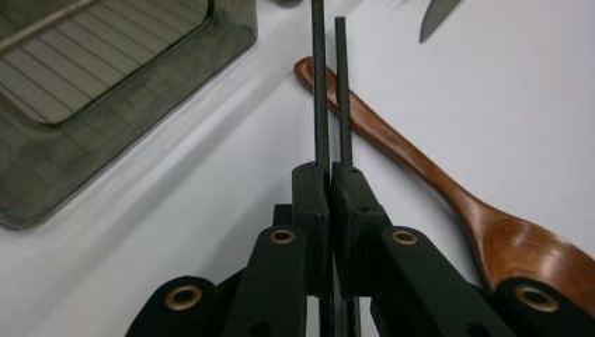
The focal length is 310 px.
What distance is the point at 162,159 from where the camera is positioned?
0.474 feet

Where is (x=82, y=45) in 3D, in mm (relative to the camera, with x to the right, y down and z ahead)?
(-123, -70, 172)

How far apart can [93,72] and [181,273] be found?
12.0cm

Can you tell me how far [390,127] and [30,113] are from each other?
180 mm

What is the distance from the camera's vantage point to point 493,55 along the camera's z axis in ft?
0.61

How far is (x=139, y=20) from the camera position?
182 mm

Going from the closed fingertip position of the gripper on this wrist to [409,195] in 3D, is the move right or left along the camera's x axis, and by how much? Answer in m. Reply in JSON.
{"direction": "right", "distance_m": 0.042}

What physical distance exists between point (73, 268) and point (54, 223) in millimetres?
23

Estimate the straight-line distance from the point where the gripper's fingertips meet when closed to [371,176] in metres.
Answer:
0.04

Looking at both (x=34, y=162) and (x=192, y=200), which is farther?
(x=192, y=200)

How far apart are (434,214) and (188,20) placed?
6.87 inches

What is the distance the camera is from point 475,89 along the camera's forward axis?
17.2 centimetres

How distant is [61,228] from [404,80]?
0.602 ft

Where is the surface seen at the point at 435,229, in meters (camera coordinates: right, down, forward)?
(0.061, 0.027, 0.134)

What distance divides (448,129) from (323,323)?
12.1cm

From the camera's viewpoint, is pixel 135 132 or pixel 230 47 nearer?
pixel 135 132

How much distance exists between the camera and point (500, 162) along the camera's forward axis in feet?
0.50

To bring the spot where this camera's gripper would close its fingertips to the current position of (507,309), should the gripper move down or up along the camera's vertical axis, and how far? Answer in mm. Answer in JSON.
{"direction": "down", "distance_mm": 18}

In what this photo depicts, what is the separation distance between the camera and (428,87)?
171 millimetres

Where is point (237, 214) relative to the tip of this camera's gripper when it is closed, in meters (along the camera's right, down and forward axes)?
(-0.036, 0.013, 0.021)

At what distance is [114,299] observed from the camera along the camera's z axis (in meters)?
0.12

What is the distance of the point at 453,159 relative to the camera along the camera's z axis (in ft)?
0.49

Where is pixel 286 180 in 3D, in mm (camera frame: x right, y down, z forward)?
(-5, 6, 142)

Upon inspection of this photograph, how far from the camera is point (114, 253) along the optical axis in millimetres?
124

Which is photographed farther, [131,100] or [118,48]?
[118,48]

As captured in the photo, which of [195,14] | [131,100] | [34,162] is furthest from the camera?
[195,14]

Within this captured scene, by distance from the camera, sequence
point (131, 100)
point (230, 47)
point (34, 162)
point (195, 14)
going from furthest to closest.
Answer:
point (195, 14), point (230, 47), point (131, 100), point (34, 162)
